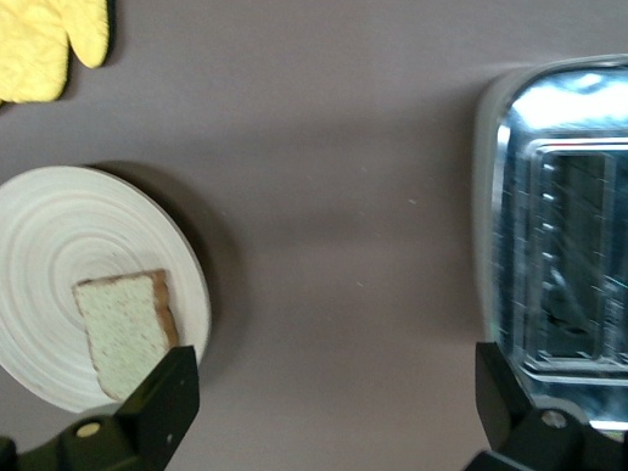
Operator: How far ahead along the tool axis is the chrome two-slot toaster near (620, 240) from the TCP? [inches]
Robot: Approximately 5.0 inches.
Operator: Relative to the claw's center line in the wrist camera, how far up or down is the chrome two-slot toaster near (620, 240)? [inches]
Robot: Up 0.3 inches.
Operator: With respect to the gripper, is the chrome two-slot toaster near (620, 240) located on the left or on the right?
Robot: Right.
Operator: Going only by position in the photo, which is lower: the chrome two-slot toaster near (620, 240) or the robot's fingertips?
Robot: The robot's fingertips.
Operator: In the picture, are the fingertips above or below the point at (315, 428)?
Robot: Above.
